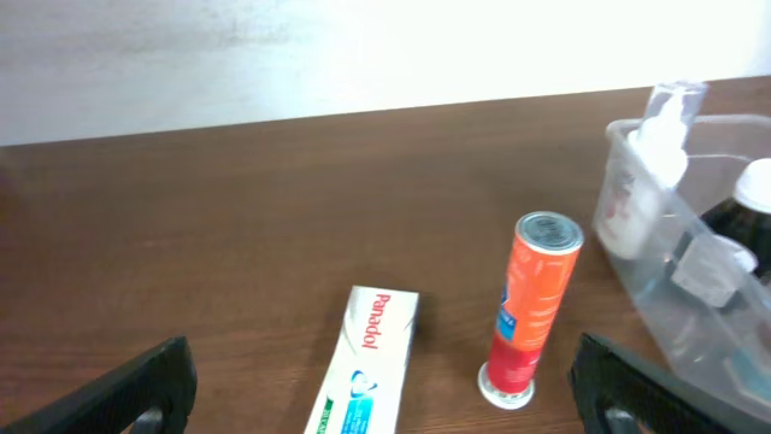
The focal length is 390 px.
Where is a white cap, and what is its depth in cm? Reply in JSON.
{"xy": [753, 185], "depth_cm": 23.1}
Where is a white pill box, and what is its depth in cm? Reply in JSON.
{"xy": [359, 393], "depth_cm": 22.9}
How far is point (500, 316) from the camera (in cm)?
21.0
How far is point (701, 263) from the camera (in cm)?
22.3
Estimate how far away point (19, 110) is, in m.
0.57
